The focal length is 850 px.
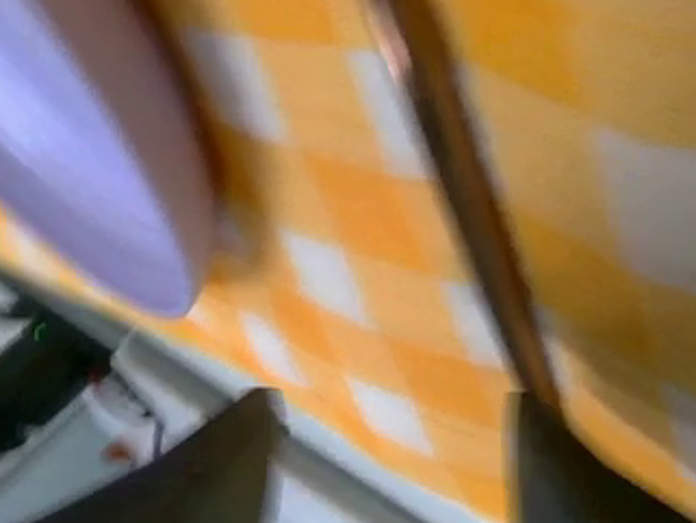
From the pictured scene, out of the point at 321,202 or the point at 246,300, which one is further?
the point at 246,300

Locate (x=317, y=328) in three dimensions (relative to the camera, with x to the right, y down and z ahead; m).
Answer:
(-0.008, 0.018, 0.224)

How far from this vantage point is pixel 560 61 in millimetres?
96

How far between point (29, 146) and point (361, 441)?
15.2 centimetres

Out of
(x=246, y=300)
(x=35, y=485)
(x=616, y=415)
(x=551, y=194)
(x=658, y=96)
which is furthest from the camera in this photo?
(x=35, y=485)

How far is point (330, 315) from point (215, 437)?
97mm

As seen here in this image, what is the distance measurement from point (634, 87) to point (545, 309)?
0.055m

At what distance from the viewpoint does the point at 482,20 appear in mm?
102

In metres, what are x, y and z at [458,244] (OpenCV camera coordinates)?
(0.019, -0.003, 0.145)

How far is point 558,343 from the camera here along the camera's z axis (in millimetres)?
143

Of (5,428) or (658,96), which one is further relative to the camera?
(5,428)

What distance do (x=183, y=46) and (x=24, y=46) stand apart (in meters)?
0.089

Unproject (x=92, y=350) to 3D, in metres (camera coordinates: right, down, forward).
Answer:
(-0.181, 0.064, 0.621)

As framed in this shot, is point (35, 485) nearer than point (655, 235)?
No

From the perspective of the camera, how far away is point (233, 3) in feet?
0.494

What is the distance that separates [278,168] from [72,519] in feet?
0.336

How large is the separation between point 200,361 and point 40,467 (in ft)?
1.999

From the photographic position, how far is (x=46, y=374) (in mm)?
615

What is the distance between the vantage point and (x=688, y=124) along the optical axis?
0.088 meters

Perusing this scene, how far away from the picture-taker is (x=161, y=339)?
0.457 m

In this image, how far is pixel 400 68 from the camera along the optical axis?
0.408 ft

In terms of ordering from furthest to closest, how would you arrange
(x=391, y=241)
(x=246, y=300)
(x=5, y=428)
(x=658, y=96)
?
1. (x=5, y=428)
2. (x=246, y=300)
3. (x=391, y=241)
4. (x=658, y=96)

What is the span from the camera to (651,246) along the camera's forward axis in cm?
10.5
